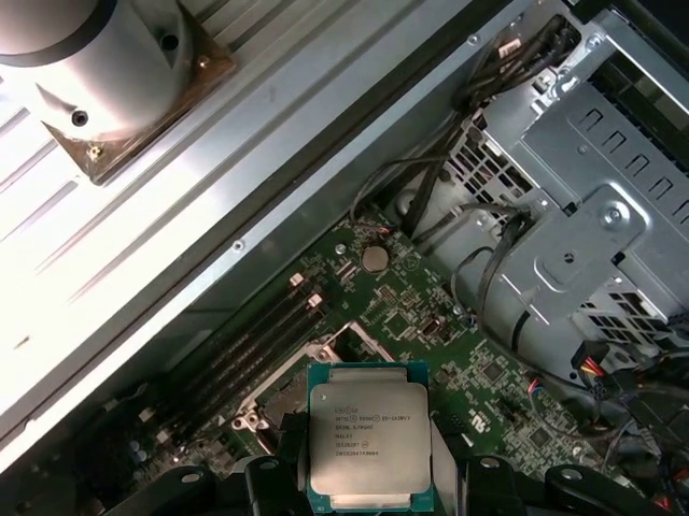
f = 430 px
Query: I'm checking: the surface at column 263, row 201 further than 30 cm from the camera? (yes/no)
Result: No
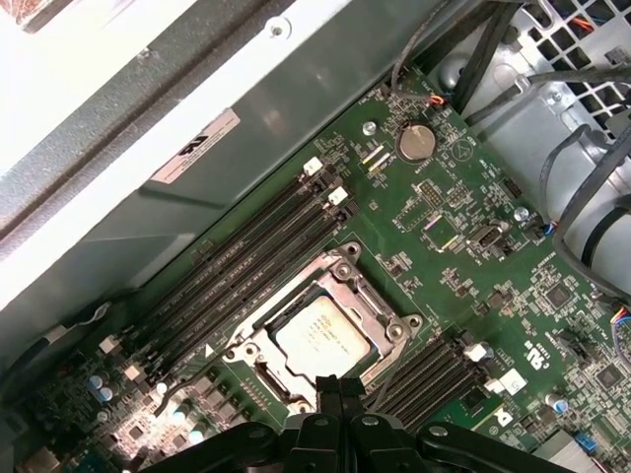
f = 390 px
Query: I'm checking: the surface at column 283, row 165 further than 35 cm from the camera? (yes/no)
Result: No
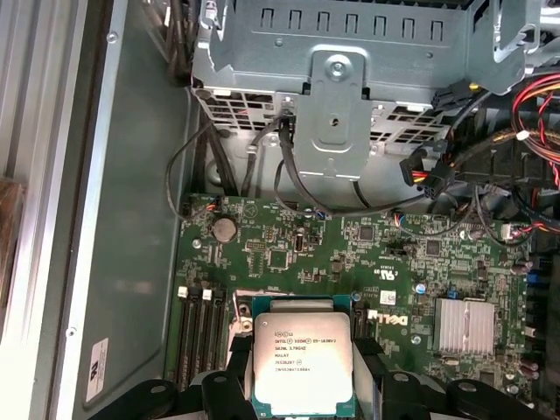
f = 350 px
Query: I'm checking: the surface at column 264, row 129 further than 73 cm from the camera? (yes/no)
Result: No
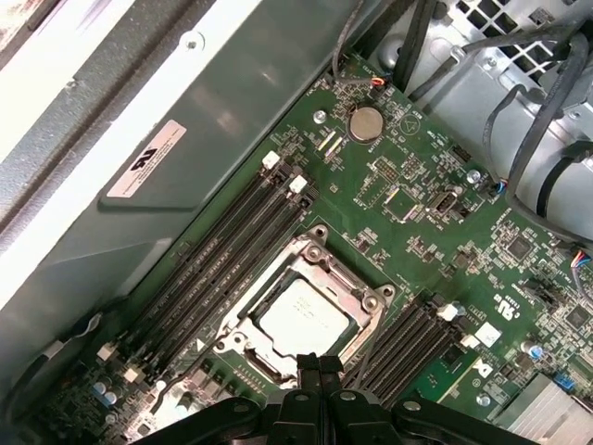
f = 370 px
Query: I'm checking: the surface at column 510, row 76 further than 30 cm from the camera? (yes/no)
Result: No
